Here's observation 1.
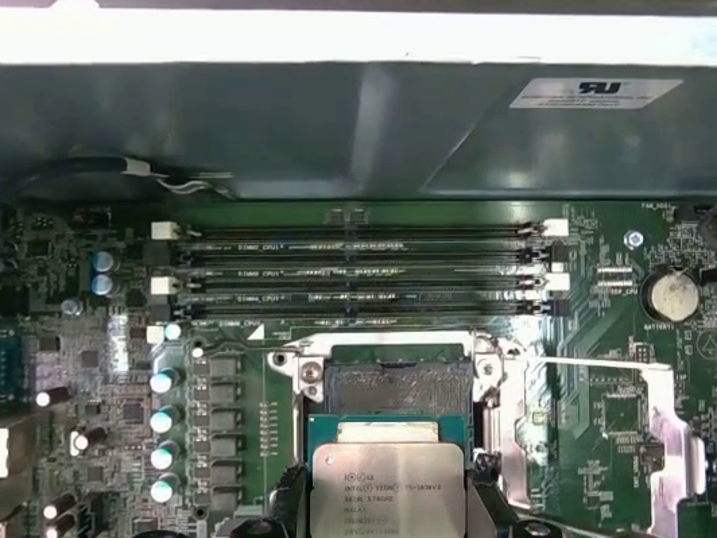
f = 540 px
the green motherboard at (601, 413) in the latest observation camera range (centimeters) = 21.8
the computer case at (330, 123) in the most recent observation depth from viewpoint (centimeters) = 13.1
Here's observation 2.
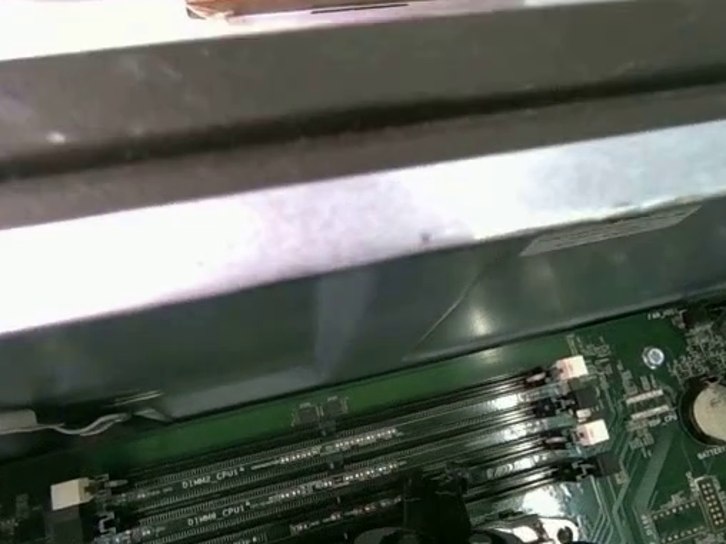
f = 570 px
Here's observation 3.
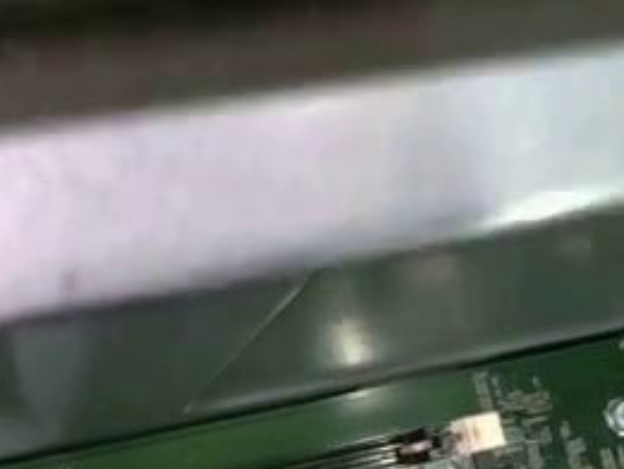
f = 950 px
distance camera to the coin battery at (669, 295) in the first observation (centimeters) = 21.6
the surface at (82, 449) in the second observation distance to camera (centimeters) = 17.1
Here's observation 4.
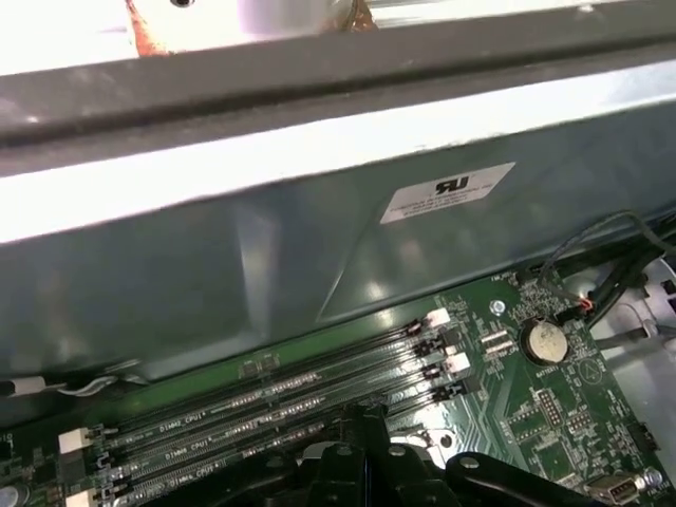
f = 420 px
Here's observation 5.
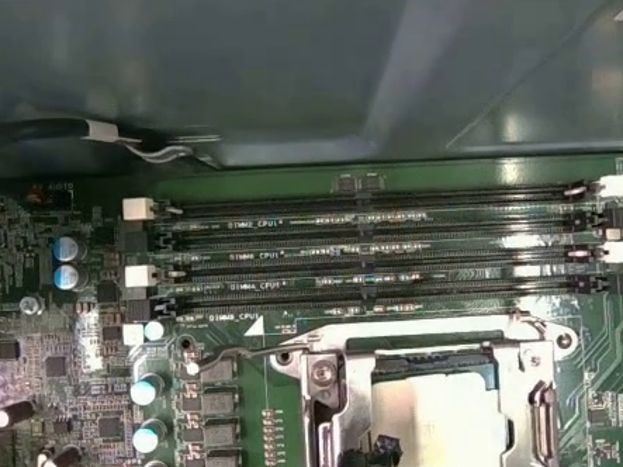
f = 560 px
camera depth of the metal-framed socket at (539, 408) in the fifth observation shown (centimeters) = 17.7
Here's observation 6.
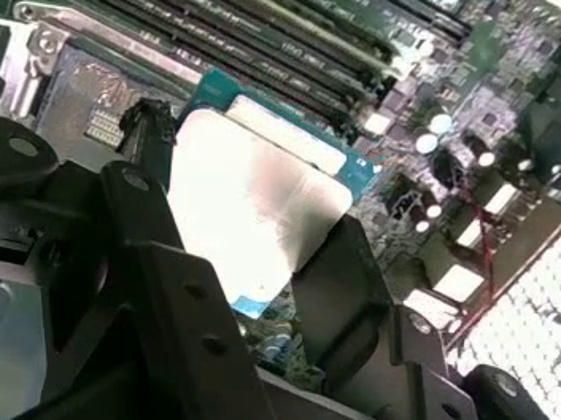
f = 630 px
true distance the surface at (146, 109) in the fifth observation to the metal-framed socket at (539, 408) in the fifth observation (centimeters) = 15.0
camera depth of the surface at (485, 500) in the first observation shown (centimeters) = 13.1
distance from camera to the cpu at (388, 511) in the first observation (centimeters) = 14.8
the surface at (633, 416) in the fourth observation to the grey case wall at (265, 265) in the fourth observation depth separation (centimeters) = 10.1
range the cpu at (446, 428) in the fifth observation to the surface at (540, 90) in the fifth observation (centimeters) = 10.8
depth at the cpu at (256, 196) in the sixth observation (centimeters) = 15.0
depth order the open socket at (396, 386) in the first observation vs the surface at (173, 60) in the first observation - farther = open socket at (396, 386) in the first observation
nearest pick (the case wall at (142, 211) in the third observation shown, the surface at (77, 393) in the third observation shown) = case wall at (142, 211) in the third observation shown
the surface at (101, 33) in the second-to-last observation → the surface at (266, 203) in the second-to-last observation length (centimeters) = 9.8
